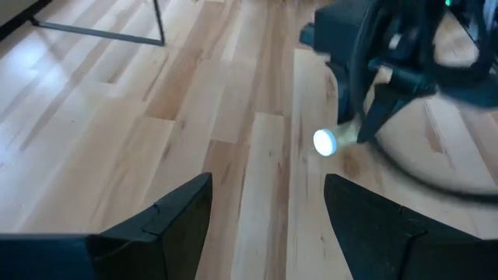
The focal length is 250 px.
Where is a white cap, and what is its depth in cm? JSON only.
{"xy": [324, 138], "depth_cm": 25.9}
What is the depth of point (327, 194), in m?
0.103
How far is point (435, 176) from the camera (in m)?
0.263
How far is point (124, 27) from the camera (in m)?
0.384
